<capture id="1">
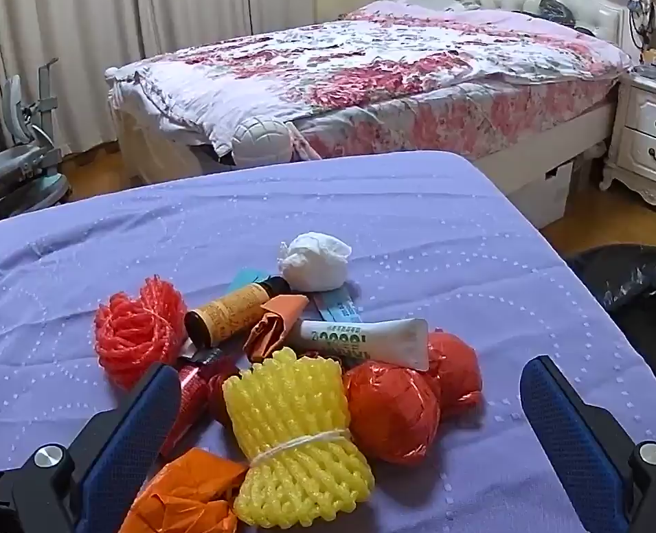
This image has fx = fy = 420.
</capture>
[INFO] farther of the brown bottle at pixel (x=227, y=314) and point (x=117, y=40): point (x=117, y=40)
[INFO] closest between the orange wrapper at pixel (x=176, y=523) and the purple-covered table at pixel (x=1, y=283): orange wrapper
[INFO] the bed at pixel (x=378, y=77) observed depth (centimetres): 78.3
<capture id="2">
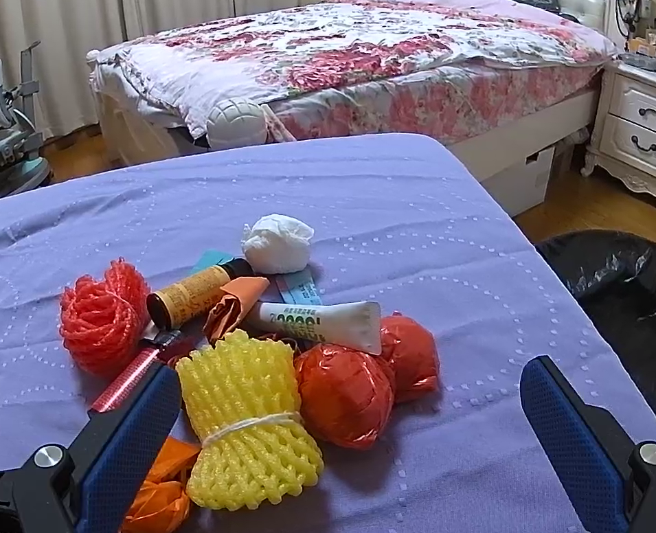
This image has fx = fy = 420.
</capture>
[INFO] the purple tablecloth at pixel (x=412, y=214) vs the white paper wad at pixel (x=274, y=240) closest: white paper wad
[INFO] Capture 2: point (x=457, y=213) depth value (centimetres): 32.0
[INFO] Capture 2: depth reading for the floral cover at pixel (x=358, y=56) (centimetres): 79.4
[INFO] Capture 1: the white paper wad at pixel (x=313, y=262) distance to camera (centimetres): 26.1
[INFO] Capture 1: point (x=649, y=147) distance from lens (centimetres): 131.7
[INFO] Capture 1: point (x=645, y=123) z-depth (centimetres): 129.1
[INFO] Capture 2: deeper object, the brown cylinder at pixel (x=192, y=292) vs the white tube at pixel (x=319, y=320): brown cylinder
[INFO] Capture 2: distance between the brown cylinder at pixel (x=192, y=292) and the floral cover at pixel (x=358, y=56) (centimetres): 72.9
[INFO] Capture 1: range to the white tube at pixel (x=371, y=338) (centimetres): 19.7
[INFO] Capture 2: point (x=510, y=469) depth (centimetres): 16.1
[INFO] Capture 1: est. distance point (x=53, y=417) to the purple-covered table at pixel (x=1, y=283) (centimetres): 20.6
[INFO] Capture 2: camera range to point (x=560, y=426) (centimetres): 8.5
